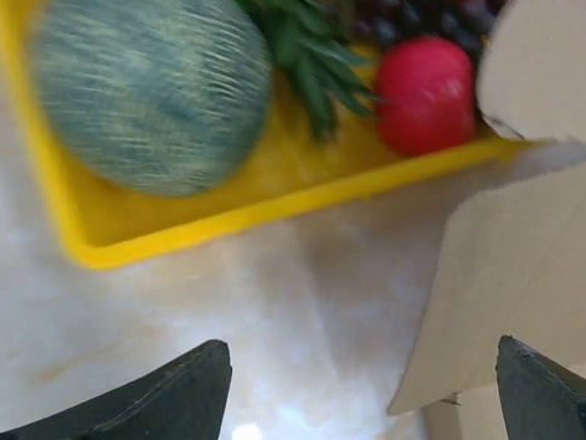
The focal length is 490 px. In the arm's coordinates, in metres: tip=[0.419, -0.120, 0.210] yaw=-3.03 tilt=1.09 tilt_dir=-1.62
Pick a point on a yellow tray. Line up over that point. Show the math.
Yellow tray: pixel (109, 225)
Where the gripper would land: (279, 370)
Offset right in the picture ≈ -0.107 m
Offset up in the picture ≈ 0.081 m
Picture right, in the arm's axes = (cos(yaw), sin(yaw)) = (cos(-3.03), sin(-3.03)) = (-0.994, -0.111)
Picture up, in the arm's axes = (-sin(yaw), cos(yaw)) = (0.111, -0.994)
Move = offset right × picture right + offset up × picture up = -0.107 × (-0.994, -0.111) + 0.081 × (0.111, -0.994) = (0.115, -0.069) m
Goal = tip + move = (0.419, -0.120) + (0.115, -0.069) = (0.534, -0.189) m
Distance to move = √(0.115² + (-0.069)²) = 0.134 m
Lined up already (within 0.02 m)? 0.134 ≥ 0.02, so no
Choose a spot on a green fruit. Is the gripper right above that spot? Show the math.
Green fruit: pixel (154, 77)
Where the gripper would land: (279, 370)
Offset right in the picture ≈ -0.076 m
Offset up in the picture ≈ 0.122 m
Picture right, in the arm's axes = (cos(yaw), sin(yaw)) = (cos(-3.03), sin(-3.03)) = (-0.994, -0.111)
Picture up, in the arm's axes = (-sin(yaw), cos(yaw)) = (0.111, -0.994)
Move = offset right × picture right + offset up × picture up = -0.076 × (-0.994, -0.111) + 0.122 × (0.111, -0.994) = (0.089, -0.113) m
Goal = tip + move = (0.419, -0.120) + (0.089, -0.113) = (0.508, -0.233) m
Distance to move = √(0.089² + (-0.113)²) = 0.144 m
Lined up (within 0.02 m)? 0.144 ≥ 0.02, so no
